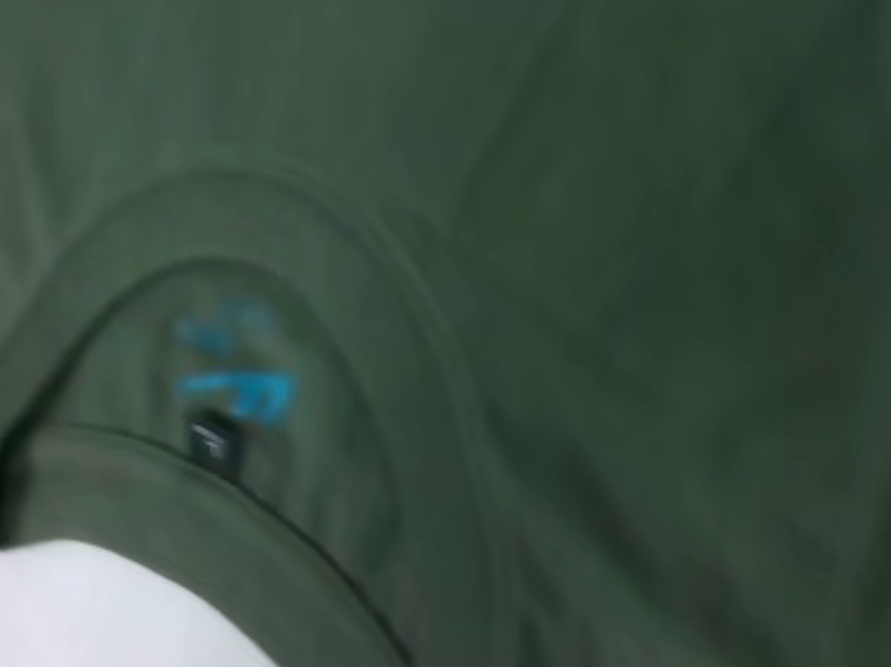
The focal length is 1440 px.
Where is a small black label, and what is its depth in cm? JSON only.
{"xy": [216, 443], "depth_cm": 33.1}
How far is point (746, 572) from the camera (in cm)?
24.8
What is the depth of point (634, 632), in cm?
25.7
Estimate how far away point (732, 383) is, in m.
0.253
